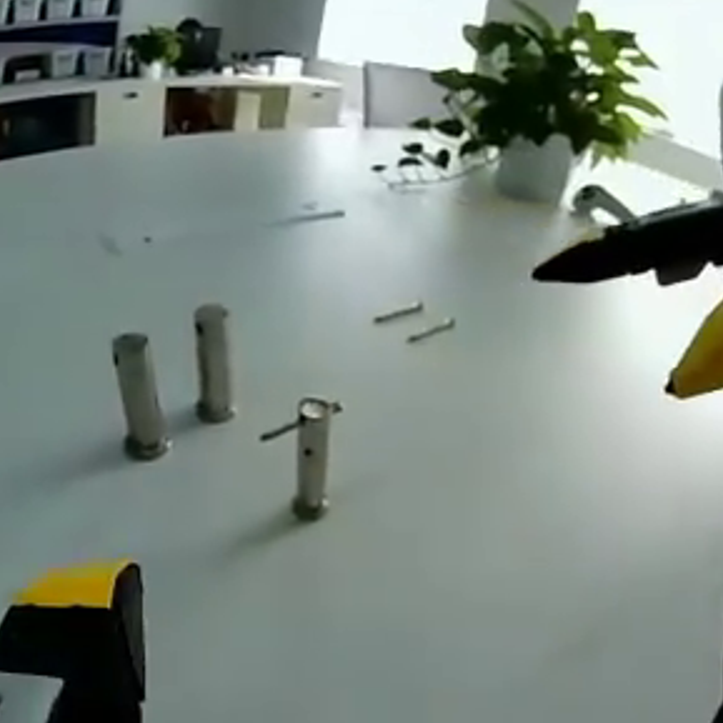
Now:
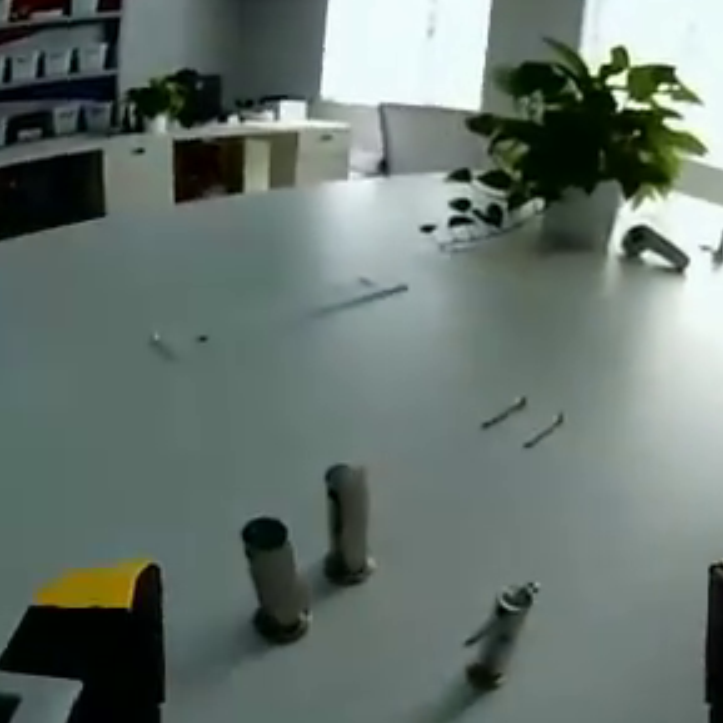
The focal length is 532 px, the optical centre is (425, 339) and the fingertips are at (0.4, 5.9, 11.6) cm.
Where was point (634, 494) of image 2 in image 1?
[506, 390]
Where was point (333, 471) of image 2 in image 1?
[202, 309]
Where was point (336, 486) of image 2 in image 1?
[202, 321]
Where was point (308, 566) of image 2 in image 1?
[182, 408]
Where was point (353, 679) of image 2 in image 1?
[195, 500]
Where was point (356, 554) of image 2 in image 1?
[218, 395]
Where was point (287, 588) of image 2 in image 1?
[146, 401]
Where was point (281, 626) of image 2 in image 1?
[142, 445]
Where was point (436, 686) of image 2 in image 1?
[263, 514]
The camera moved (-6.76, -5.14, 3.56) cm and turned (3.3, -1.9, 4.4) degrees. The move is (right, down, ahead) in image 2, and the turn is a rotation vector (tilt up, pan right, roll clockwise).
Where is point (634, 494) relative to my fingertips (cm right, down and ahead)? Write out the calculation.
In image 1: (506, 390)
Lens distortion: too large to triangulate
Depth ~ 32.7 cm
Right of the camera ~ 14.0 cm
Down from the camera ~ 10.4 cm
Offset = (right, down, depth) - fingertips = (14.0, 10.4, 32.7) - (0.4, 5.9, 11.6) = (13.6, 4.5, 21.1) cm
Is that point where the fingertips would close? no
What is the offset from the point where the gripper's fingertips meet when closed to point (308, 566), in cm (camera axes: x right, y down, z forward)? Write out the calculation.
In image 1: (182, 408)
Lens distortion: too large to triangulate
Depth ~ 25.5 cm
Right of the camera ~ -6.1 cm
Down from the camera ~ 11.9 cm
Offset = (right, down, depth) - fingertips = (-6.1, 11.9, 25.5) - (0.4, 5.9, 11.6) = (-6.5, 6.0, 13.9) cm
Is that point where the fingertips would close? no
